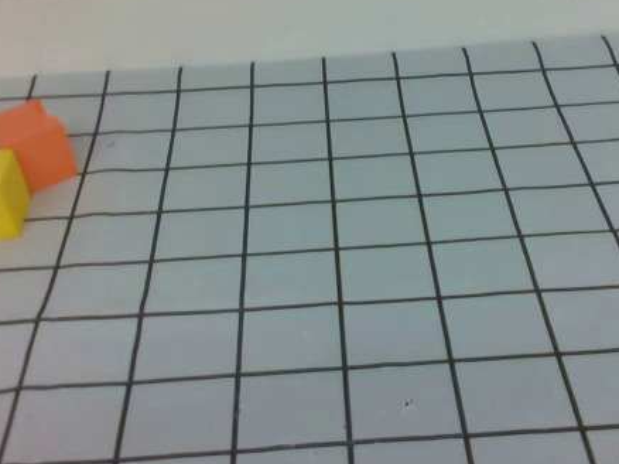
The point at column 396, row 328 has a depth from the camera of 415 mm.
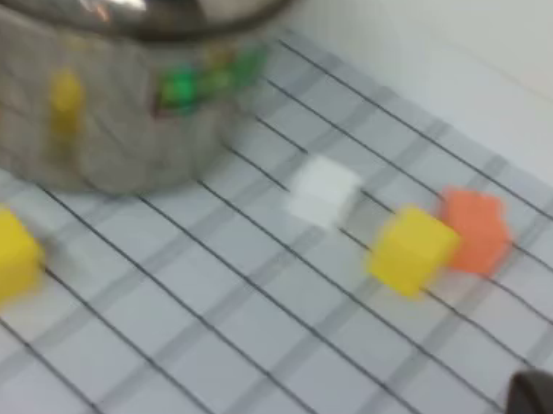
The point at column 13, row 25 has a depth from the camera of 423 mm.
